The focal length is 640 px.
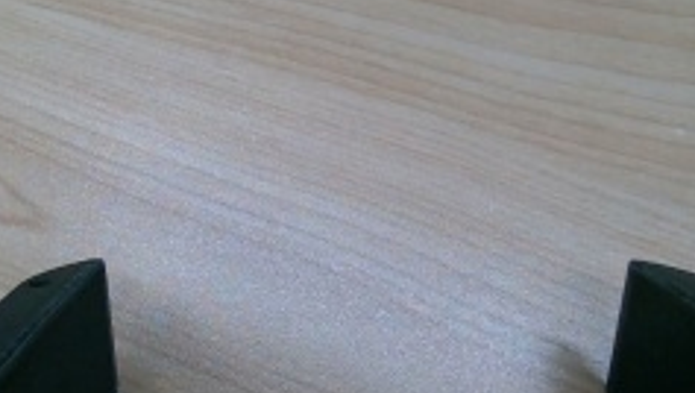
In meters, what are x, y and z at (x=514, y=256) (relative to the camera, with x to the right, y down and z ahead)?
(0.030, 0.011, 0.117)

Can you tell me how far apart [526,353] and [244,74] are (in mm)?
79

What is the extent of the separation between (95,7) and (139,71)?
23 mm

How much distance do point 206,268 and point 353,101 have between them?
47mm

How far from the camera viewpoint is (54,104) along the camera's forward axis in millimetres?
129

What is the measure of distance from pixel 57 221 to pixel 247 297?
3.9 centimetres

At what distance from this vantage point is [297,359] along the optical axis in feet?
0.339

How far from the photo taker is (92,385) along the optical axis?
0.078m

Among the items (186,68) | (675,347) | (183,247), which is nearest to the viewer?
(675,347)

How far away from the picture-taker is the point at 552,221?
0.121 metres

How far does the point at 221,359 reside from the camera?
10.2 centimetres

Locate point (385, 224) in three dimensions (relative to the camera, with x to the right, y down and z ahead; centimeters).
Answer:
(0.7, 0.5, 11.9)

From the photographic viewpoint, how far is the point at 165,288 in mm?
109

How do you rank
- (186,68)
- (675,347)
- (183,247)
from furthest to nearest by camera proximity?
(186,68) → (183,247) → (675,347)

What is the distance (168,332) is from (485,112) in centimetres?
7.7

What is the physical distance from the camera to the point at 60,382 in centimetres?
7.1

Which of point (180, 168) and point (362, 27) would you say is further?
point (362, 27)

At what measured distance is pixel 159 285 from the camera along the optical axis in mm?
109

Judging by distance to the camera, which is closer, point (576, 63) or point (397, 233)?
point (397, 233)

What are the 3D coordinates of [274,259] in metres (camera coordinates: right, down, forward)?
(-0.013, 0.011, 0.113)

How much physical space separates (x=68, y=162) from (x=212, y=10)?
0.049 meters

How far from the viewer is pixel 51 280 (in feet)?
0.259

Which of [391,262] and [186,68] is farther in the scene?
[186,68]
